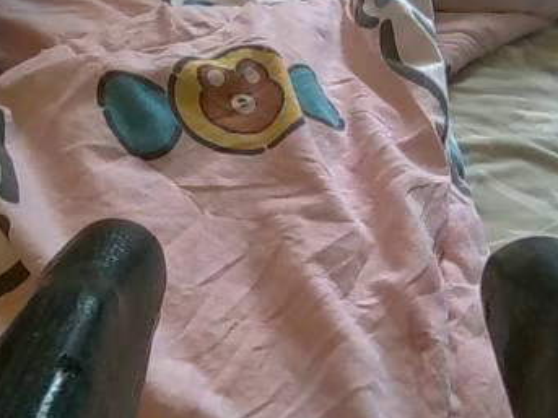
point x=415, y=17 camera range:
431mm
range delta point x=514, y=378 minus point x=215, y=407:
-165mm
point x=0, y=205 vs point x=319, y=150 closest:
point x=0, y=205
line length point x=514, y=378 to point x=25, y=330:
66mm
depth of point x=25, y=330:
70mm
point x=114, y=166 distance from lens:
325mm
